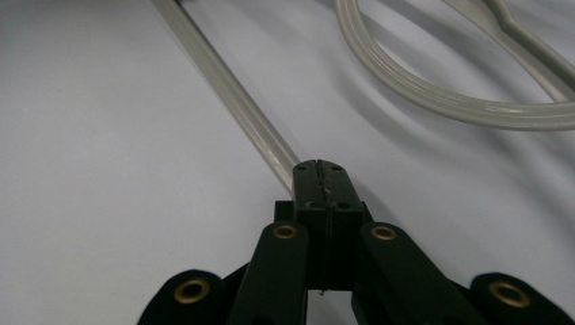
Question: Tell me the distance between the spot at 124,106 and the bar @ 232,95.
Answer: Approximately 5.5 centimetres.

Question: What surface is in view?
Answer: It is a plain, smooth, pale grey or white surface.

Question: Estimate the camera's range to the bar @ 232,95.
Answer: Approximately 14.5 centimetres.

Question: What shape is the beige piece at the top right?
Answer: curved, like a hook

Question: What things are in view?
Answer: a black gripper and beige plastic rods, one curved like a hanger's hook

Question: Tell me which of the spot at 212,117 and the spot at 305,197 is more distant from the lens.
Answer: The spot at 212,117.

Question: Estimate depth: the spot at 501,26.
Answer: Approximately 13.8 centimetres.

